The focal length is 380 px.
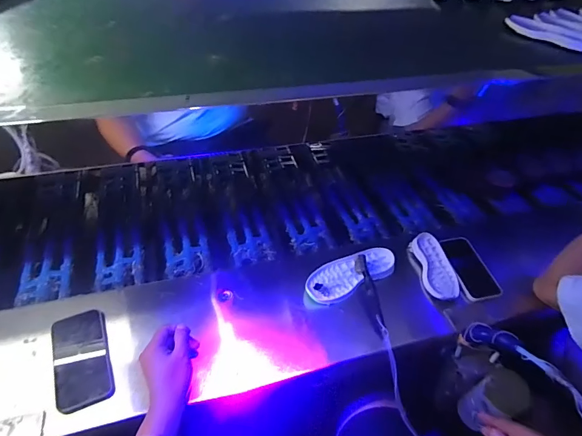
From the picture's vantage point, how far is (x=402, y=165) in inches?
50.96

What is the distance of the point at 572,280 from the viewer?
688mm

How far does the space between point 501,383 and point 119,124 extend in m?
1.118

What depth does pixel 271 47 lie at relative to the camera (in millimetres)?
934

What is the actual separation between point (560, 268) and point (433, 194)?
0.433 meters

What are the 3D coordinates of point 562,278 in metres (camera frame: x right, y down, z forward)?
(0.502, 0.111, 0.710)

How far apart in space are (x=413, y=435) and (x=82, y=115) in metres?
0.790

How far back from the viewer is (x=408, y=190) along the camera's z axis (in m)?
1.127

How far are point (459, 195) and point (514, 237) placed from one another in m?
0.189

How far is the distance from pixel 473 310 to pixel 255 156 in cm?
70.2

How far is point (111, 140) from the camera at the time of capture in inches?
42.78

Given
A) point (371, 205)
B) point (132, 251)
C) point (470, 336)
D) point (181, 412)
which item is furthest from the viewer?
point (371, 205)

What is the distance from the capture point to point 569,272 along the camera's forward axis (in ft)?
2.357

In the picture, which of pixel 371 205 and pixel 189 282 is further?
pixel 371 205

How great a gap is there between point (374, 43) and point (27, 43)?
2.640 feet

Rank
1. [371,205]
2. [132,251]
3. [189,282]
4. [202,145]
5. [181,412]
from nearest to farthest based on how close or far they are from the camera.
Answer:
[181,412] → [189,282] → [132,251] → [371,205] → [202,145]

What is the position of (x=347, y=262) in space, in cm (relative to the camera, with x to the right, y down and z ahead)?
(12.0, 9.5, 81.7)

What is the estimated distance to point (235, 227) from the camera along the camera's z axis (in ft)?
3.087

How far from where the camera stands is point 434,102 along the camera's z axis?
110.4cm

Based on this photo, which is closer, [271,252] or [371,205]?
[271,252]

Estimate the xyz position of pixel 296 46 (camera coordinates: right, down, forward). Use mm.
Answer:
(14, -417, 938)

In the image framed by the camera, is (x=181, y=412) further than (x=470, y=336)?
No

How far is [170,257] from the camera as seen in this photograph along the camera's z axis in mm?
858
